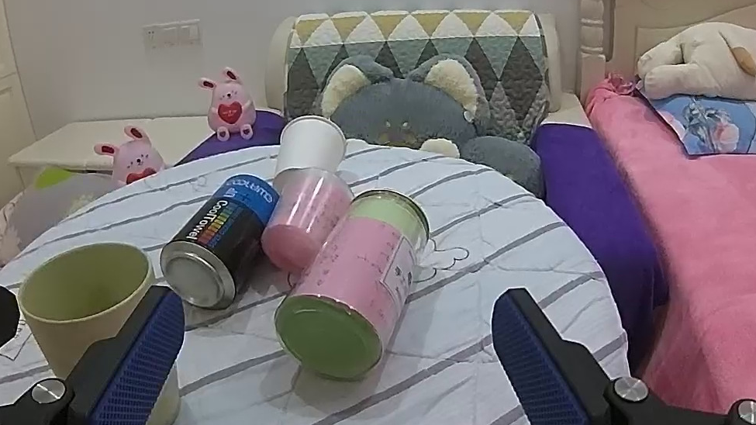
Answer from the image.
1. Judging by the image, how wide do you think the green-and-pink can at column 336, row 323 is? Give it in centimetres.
The green-and-pink can at column 336, row 323: about 6.0 cm.
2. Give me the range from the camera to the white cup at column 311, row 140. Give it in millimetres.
It's roughly 472 mm from the lens.
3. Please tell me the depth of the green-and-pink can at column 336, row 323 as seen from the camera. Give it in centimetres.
Maybe 24.4 cm.
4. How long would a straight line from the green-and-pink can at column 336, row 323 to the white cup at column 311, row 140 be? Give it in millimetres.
It's about 254 mm.
